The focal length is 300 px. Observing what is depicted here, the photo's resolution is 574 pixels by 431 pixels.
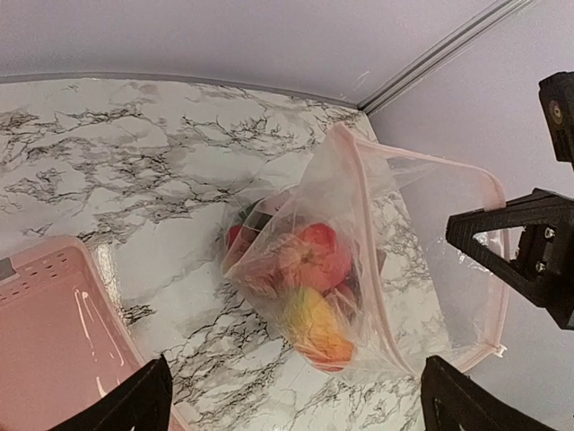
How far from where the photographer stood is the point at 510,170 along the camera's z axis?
1.602ft

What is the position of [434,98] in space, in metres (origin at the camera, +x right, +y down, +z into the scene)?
(0.319, -0.276, 0.592)

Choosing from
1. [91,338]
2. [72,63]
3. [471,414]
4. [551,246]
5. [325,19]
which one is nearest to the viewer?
[471,414]

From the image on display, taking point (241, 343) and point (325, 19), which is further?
point (325, 19)

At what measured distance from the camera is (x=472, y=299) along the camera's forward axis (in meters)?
0.565

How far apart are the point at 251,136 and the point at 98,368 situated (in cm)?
37.9

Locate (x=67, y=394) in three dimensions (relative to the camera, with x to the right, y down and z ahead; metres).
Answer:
(-0.214, 0.165, 0.201)

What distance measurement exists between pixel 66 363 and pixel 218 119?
1.231 feet

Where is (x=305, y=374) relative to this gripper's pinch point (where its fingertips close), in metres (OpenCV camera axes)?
(0.016, 0.148, 0.270)

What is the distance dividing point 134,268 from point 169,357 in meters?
0.101

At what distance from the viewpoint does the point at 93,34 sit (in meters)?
0.286

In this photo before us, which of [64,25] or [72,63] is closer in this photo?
[64,25]

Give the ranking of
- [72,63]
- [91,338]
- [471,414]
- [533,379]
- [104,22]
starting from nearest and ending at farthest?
[471,414], [91,338], [104,22], [72,63], [533,379]

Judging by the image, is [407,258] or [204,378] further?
[407,258]

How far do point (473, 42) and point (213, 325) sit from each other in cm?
71.4

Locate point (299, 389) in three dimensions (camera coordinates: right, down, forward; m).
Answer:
(0.008, 0.216, 0.350)

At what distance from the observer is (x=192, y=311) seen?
313mm

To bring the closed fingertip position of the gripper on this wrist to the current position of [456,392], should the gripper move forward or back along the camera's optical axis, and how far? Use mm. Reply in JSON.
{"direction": "back", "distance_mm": 26}

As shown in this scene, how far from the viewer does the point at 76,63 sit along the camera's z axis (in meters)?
0.312

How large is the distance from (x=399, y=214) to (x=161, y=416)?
2.015 ft

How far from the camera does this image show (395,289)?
0.530 m

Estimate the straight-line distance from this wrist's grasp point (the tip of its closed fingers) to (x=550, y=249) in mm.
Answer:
158

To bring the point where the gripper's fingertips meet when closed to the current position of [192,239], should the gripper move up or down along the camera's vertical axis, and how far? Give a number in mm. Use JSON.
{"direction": "up", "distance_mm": 32}

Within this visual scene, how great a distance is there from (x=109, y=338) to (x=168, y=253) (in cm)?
11.5

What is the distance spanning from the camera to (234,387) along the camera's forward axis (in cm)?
30.6

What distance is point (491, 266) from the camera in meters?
0.157

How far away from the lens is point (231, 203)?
395 millimetres
